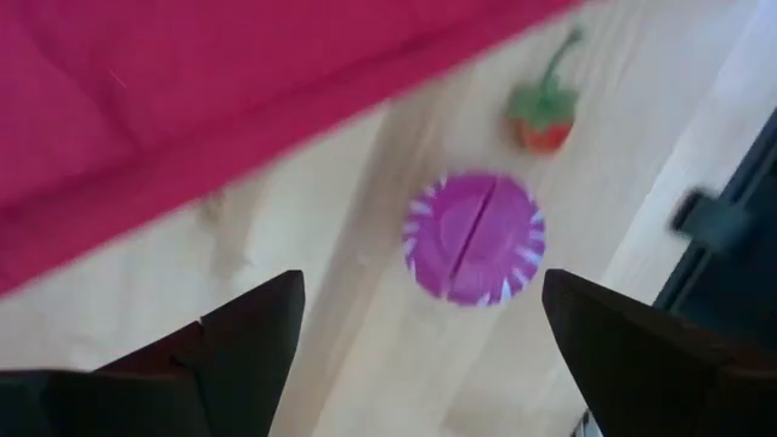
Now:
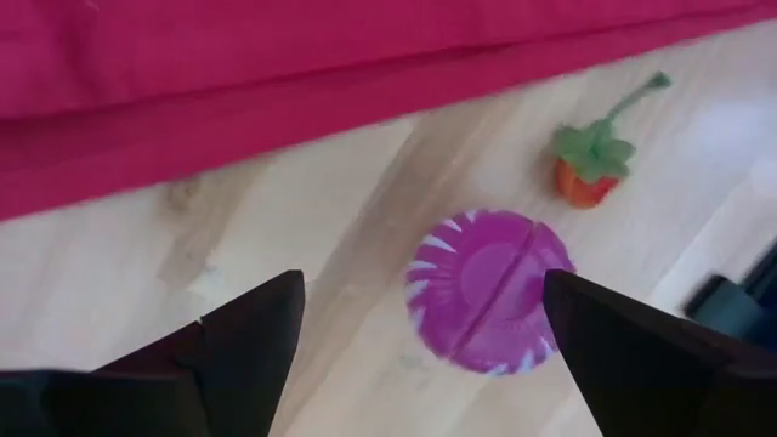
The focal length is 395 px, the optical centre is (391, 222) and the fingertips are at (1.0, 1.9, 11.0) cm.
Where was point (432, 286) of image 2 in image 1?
[419, 242]
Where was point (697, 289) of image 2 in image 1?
[677, 209]
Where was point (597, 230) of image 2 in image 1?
[568, 170]
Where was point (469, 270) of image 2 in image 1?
[445, 224]
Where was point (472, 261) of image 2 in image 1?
[446, 217]
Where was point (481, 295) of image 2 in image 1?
[457, 243]
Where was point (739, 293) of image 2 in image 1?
[722, 206]
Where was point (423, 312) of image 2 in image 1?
[415, 264]
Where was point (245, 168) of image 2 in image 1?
[258, 174]
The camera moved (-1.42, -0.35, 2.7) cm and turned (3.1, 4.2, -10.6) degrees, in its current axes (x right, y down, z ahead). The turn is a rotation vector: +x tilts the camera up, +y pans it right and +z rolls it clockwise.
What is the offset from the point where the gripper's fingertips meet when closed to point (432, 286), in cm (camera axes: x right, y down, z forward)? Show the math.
In image 1: (419, 242)
Lens distortion: small
With the camera's turn undone = (419, 242) rotated by (-3.1, -4.2, 10.6) degrees = (384, 265)
Disparity in x = 384 - 432 = -48 px
Pixels from centre = 384 - 391 = -7 px
Depth = (focal length * move right - pixels from centre * move ahead) / disparity = (395 * (-1.42) - (-7) * 2.7) / (-48) = (-560.9 - (-18.9)) / (-48) = -542 / (-48) = 11.3 cm
Right of the camera = (x - centre x) * depth / focal length = (432 - 391) * 11.3 / 395 = 1.2 cm
Down from the camera = (y - centre y) * depth / focal length = (286 - 222) * 11.3 / 395 = 1.8 cm
From the fingertips = (right, down, depth) - fingertips = (1.2, 1.8, 11.3) - (1.0, 1.9, 11.0) = (0.2, -0.1, 0.3) cm
Between the fingers? yes
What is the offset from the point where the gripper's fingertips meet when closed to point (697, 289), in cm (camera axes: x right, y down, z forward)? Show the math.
In image 1: (677, 209)
Lens distortion: small
With the camera's turn undone = (677, 209) rotated by (-3.1, -4.2, 10.6) degrees = (632, 278)
Disparity in x = 632 - 697 = -65 px
Pixels from centre = 632 - 391 = 241 px
Depth = (focal length * move right - pixels from centre * move ahead) / disparity = (395 * (-1.42) - 241 * 2.7) / (-65) = (-560.9 - 650.7) / (-65) = -1211.6 / (-65) = 18.6 cm
Right of the camera ≈ 14.6 cm
Down from the camera ≈ 3.2 cm
From the fingertips = (right, down, depth) - fingertips = (14.6, 3.2, 18.6) - (1.0, 1.9, 11.0) = (13.6, 1.3, 7.6) cm
Between the fingers? no
